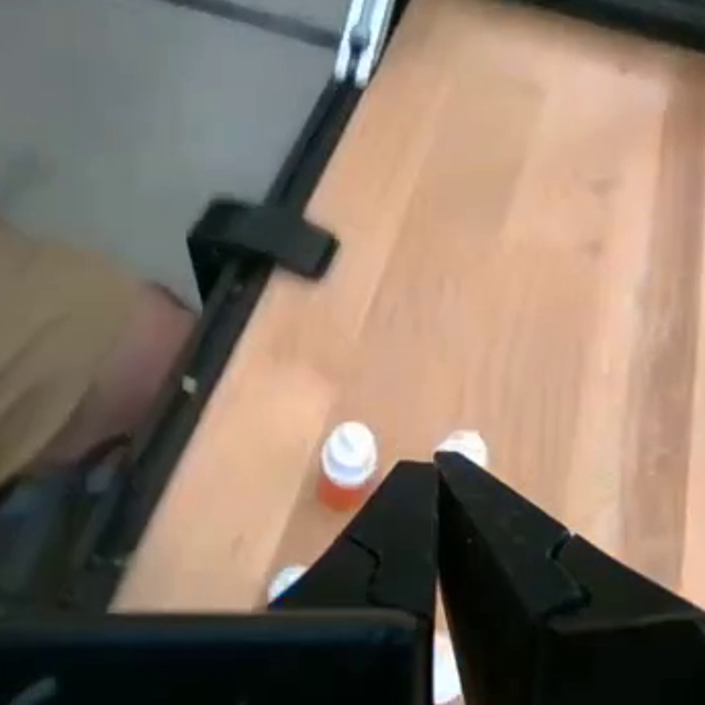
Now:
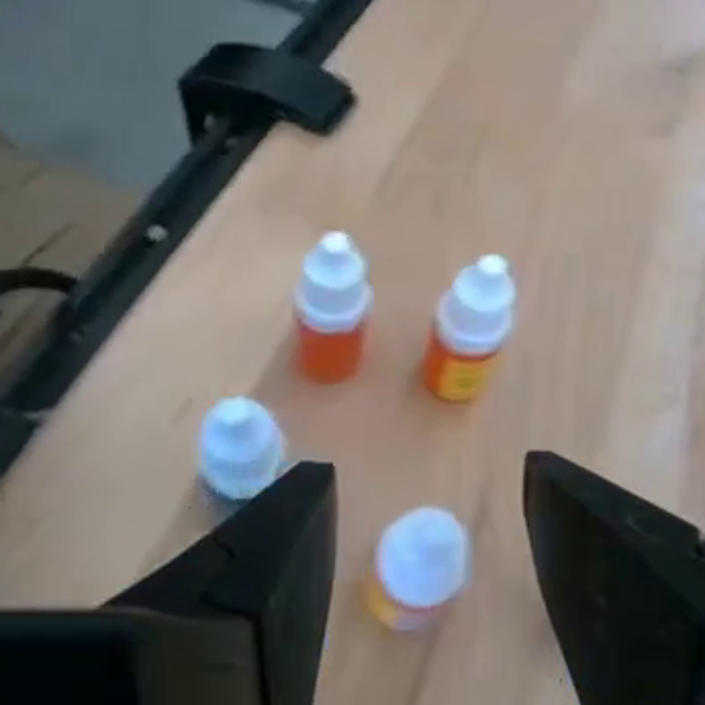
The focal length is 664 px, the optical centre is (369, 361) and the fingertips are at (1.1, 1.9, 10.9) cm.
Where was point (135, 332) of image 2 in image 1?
[187, 477]
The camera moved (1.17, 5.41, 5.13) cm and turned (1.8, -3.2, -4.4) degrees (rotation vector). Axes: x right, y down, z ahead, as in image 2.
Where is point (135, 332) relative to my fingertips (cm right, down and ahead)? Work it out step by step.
Match in image 1: (187, 477)
Lens distortion: small
With the camera's turn undone = (187, 477) rotated by (-1.8, 3.2, 4.4) degrees = (216, 484)
Disparity in y = 484 - 332 = 152 px
Pixels from centre = 484 - 361 = 123 px
Depth = (focal length × move down - pixels from centre × move ahead) / disparity = (664 × 5.41 - 123 × 5.13) / 152 = (3592.24 - 630.99) / 152 = 2961.25 / 152 = 19.5 cm
Right of the camera = (x - centre x) × depth / focal length = (135 - 369) × 19.5 / 664 = -6.9 cm
Down from the camera = (y - centre y) × depth / focal length = (332 - 361) × 19.5 / 664 = -0.9 cm
Offset = (right, down, depth) - fingertips = (-6.9, -0.9, 19.5) - (1.1, 1.9, 10.9) = (-8.0, -2.8, 8.6) cm
Between the fingers? no
